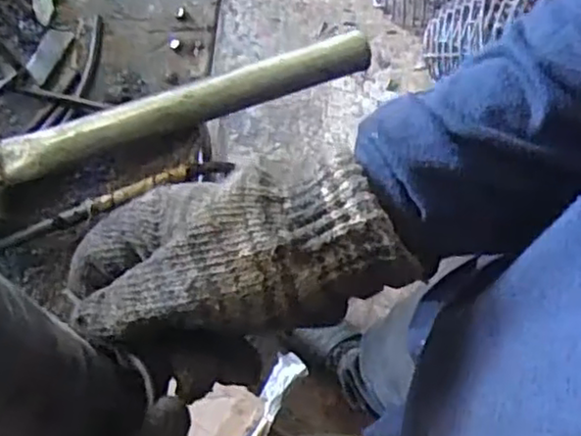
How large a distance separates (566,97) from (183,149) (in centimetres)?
20.0

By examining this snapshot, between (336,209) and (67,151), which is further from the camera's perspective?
(67,151)

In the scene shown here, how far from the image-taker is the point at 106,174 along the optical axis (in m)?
0.385

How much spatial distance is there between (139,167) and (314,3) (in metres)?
1.244

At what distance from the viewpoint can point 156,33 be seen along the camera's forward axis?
41.7 cm

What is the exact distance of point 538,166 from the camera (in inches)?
11.57

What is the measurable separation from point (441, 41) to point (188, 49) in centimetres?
108.7

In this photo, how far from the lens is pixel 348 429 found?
1158mm

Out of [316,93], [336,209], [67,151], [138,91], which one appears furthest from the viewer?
[316,93]

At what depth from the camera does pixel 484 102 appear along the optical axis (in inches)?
11.62

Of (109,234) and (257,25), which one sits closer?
(109,234)

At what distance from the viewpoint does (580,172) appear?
0.295 m

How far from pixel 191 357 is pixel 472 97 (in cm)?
16.8

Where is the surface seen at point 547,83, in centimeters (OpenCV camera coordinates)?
(10.5, -5.5, 28.8)

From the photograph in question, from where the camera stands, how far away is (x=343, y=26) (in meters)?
1.537

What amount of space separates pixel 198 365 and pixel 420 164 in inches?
5.21

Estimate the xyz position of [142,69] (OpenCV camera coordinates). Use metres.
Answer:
(-0.088, -0.088, 0.409)

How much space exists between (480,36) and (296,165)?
42.8 centimetres

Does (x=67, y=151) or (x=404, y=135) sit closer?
(x=404, y=135)

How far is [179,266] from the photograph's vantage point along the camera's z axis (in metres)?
0.280

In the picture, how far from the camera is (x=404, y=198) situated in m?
0.285

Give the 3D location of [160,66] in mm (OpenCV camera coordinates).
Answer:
(-77, -90, 409)

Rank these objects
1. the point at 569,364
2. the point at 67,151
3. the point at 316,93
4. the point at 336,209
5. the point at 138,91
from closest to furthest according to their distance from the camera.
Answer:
the point at 569,364 → the point at 336,209 → the point at 67,151 → the point at 138,91 → the point at 316,93
